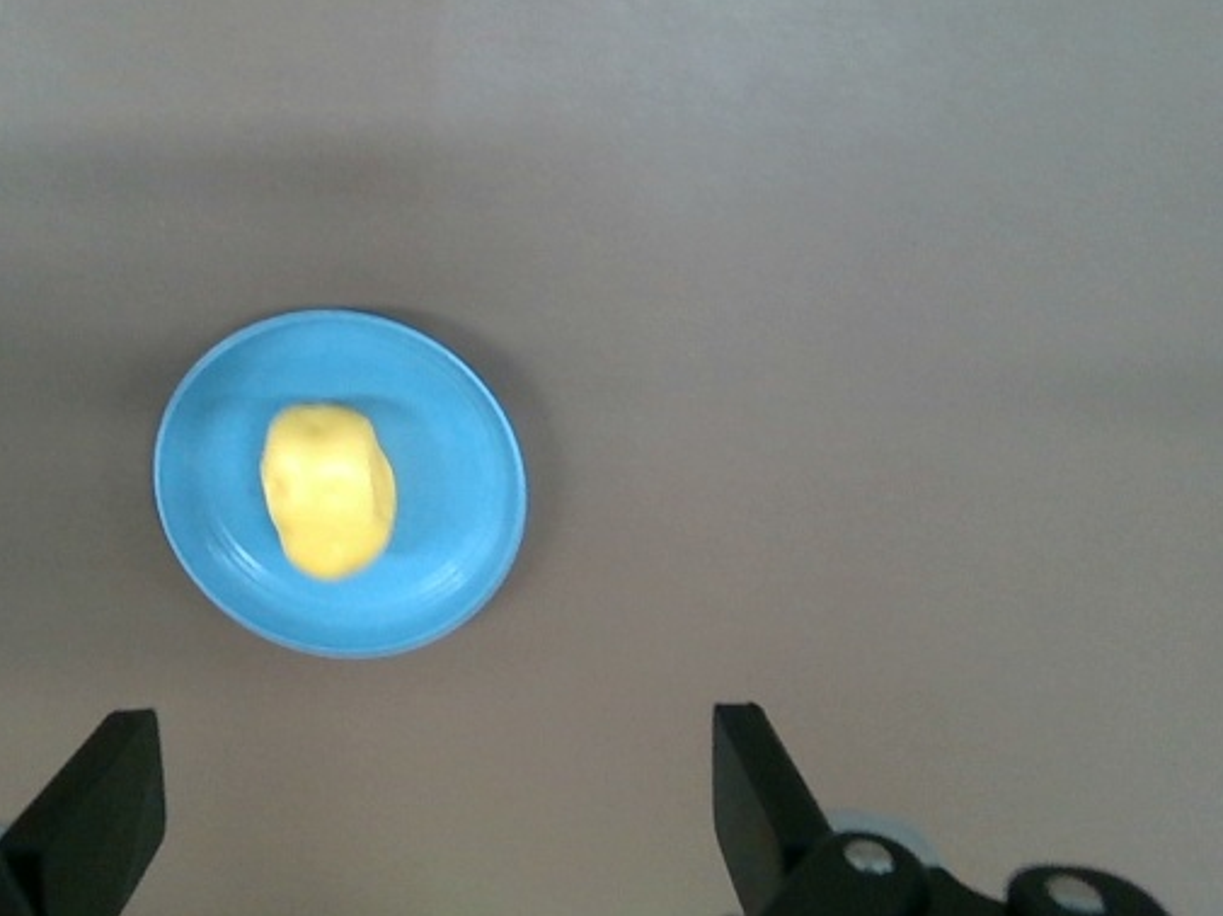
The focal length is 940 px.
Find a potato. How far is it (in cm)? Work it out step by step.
Position in the image: (330, 488)
Edges: (294, 404), (362, 568)
Apparent span = √((362 - 294)² + (568 - 404)²) = 178 px
Actual span ≈ 8.9 cm
Depth = focal length × actual span / apparent span = 940 × 8.9 / 178 = 47.0 cm
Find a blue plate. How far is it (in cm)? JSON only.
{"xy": [458, 551], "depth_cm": 51.1}
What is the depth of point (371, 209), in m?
0.47
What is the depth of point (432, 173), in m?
0.47
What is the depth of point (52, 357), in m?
0.50
